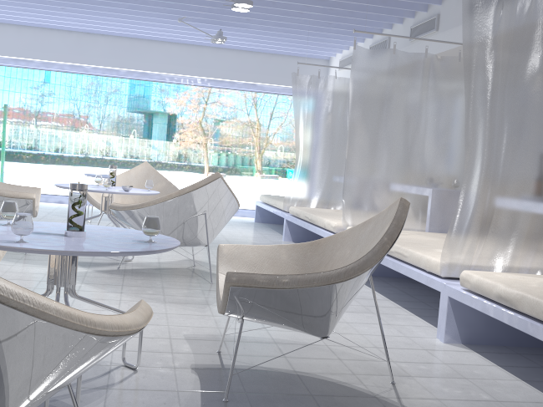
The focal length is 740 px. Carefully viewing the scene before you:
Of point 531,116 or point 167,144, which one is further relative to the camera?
point 167,144

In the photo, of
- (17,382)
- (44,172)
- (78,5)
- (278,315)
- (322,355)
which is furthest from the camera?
(44,172)

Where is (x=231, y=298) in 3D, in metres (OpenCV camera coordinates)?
(-0.14, 0.33, 2.57)

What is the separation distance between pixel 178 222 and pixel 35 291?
1144 millimetres

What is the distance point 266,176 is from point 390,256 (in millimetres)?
7946

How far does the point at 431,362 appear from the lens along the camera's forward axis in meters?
3.43

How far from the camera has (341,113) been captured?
8.27 m

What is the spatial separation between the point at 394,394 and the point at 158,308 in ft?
5.34

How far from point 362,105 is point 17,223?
408 centimetres

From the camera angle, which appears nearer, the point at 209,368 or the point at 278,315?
the point at 278,315

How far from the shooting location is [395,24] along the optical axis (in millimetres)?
8153

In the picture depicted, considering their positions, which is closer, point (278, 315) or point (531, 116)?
point (278, 315)

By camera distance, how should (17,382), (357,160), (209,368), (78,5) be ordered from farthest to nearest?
(78,5) > (357,160) > (209,368) > (17,382)

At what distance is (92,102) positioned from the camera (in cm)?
1222

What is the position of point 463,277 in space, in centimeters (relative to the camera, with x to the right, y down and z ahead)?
(95, 37, 370)

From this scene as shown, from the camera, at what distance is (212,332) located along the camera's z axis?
364 centimetres

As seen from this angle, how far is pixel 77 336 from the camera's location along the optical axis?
1493 millimetres

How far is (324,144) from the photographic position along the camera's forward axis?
8.24 metres

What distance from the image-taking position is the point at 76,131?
1221cm

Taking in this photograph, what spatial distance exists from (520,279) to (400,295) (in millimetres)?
1753

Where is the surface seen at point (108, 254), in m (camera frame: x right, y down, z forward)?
(-0.51, 0.16, 2.31)

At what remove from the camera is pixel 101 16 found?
9061 millimetres

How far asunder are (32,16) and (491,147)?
24.5ft
